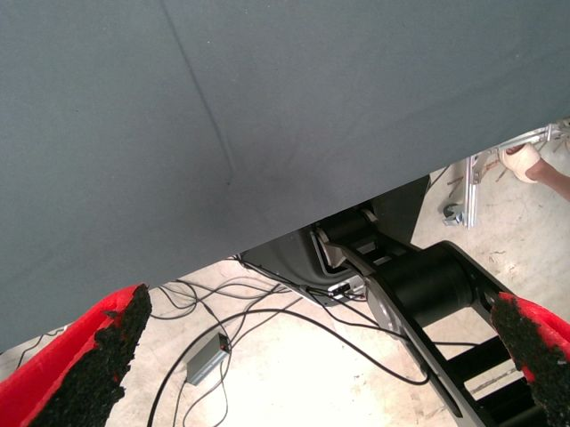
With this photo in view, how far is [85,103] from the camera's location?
228mm

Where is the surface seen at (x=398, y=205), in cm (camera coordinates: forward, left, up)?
(105.3, -32.6, 3.9)

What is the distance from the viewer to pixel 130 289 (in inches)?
3.44

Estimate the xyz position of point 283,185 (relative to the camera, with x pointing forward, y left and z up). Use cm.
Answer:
(29.5, 0.6, 2.8)

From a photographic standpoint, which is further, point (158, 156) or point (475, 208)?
point (475, 208)

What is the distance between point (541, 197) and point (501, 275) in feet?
1.427

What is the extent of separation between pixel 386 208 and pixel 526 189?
103.2 centimetres

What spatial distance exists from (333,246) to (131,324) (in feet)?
2.912

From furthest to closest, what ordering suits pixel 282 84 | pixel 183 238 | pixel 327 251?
pixel 327 251
pixel 183 238
pixel 282 84

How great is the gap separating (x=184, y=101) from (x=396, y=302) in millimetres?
442

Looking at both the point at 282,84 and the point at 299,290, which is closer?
the point at 282,84

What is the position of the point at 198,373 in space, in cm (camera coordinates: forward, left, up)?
(144.2, 38.7, -64.7)

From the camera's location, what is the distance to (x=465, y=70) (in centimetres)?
30.5

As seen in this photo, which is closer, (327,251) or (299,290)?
(327,251)

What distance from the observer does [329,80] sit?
0.272 meters

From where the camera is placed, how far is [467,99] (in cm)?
31.7

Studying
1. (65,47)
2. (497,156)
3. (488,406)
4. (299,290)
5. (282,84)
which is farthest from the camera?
(497,156)

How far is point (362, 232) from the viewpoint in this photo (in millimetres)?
949

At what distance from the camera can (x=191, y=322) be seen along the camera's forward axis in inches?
56.55

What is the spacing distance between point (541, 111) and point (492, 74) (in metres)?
0.080

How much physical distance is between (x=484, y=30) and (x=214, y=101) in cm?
23.9

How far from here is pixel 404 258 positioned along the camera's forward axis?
2.063ft

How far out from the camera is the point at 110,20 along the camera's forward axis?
0.704 feet
